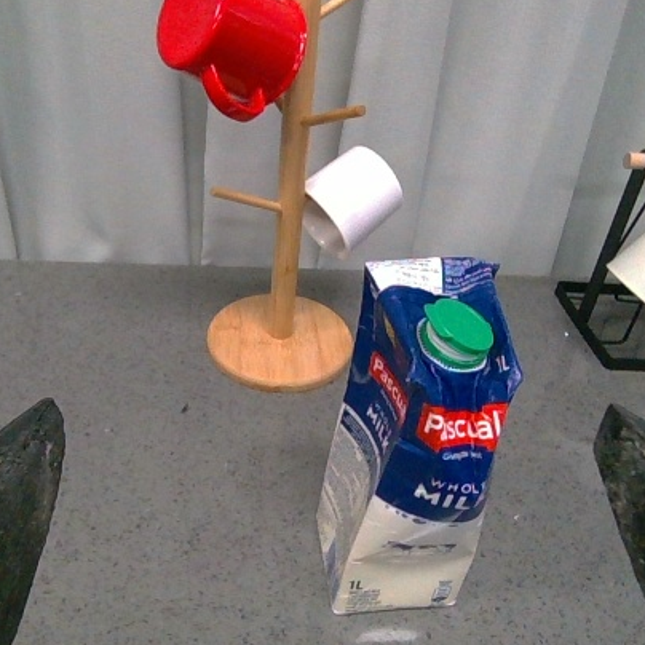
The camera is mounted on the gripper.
**Should the hand be moved left or right to match up with the red mug?**
left

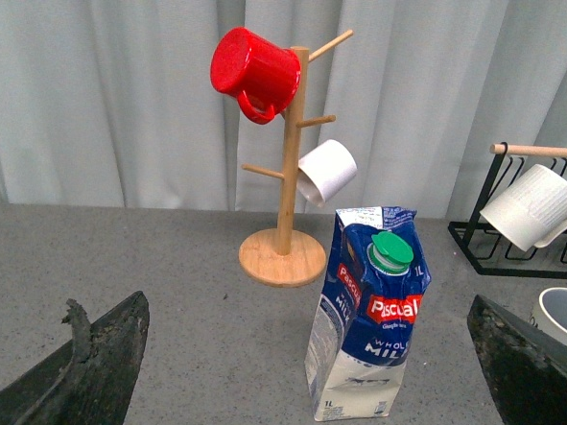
**Should the hand be moved left or right to match up with the red mug?**
left

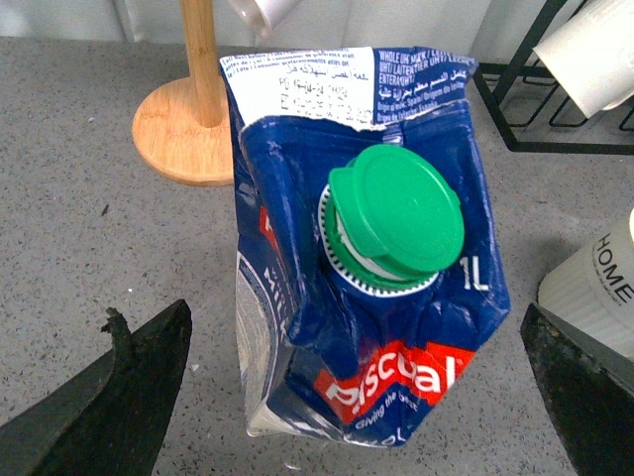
**Should the hand be moved left or right to match up with the wooden mug tree?**
left

